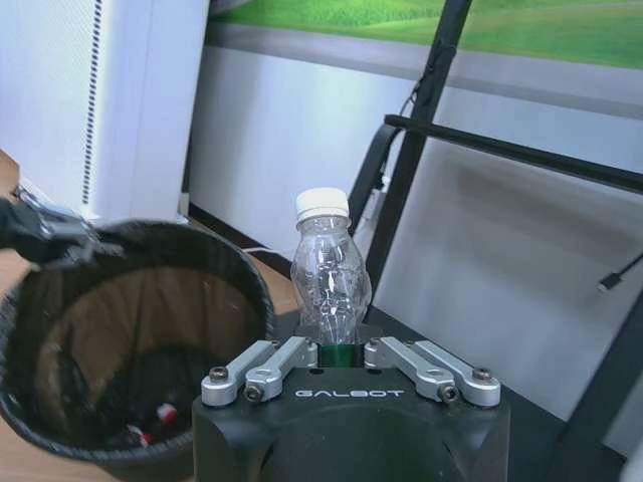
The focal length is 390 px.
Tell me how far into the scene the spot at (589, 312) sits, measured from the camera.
81.9 centimeters

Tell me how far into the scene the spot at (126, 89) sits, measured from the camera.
102.9 centimeters

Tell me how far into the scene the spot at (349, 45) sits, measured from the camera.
112.3 centimeters

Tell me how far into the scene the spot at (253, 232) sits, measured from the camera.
146.7 centimeters

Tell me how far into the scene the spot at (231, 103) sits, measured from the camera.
147.1 centimeters

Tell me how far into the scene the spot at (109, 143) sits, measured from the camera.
105.2 centimeters

